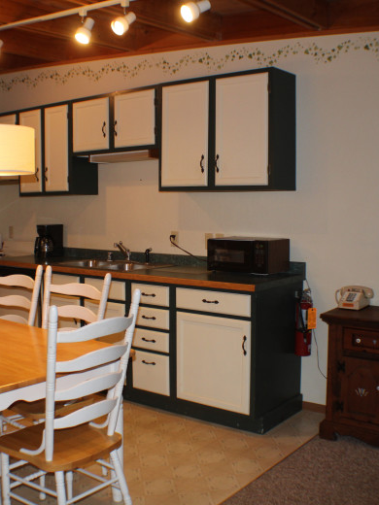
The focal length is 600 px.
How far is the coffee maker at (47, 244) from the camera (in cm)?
527.3
